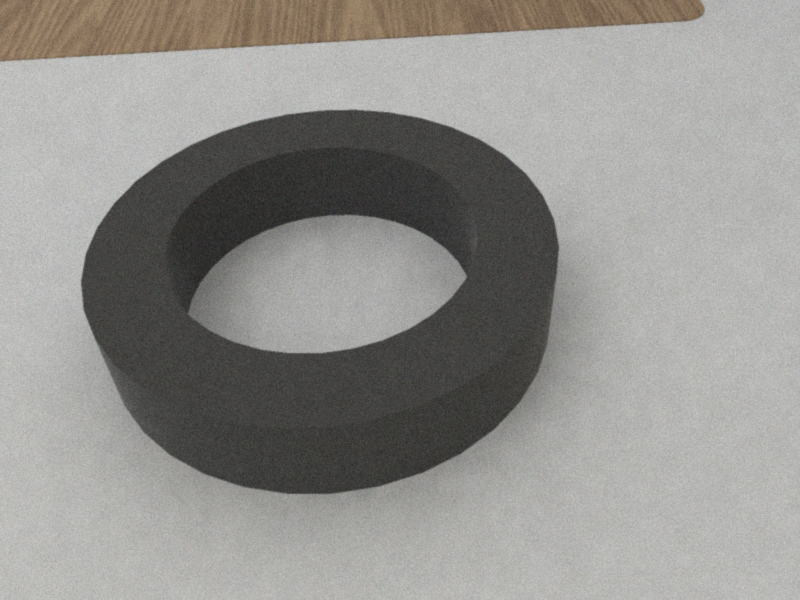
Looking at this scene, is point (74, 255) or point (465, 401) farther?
point (74, 255)

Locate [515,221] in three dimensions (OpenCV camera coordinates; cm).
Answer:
(2.8, -1.9, 20.3)

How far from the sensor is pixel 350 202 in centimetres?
24.1

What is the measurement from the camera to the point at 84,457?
0.612 feet

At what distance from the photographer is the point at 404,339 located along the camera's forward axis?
176mm

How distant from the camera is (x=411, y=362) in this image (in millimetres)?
171

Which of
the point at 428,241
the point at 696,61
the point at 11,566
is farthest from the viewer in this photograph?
the point at 696,61

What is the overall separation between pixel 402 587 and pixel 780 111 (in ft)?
0.684

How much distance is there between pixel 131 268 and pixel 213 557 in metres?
0.071

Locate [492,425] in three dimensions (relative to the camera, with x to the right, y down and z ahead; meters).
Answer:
(0.021, 0.028, 0.186)

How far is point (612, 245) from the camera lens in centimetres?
23.1

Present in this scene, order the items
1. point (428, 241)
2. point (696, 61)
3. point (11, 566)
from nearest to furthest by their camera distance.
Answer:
point (11, 566) < point (428, 241) < point (696, 61)

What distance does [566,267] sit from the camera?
22.5cm

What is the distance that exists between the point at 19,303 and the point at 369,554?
0.123 meters

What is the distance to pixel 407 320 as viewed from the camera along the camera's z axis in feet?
0.700

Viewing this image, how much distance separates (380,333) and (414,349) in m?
0.037

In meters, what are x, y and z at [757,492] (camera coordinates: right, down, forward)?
(0.076, 0.041, 0.174)

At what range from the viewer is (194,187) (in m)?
0.217

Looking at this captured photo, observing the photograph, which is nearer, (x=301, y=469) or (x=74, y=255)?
(x=301, y=469)

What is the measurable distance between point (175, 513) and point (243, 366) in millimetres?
35

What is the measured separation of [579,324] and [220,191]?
3.99 inches

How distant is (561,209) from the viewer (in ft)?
0.798
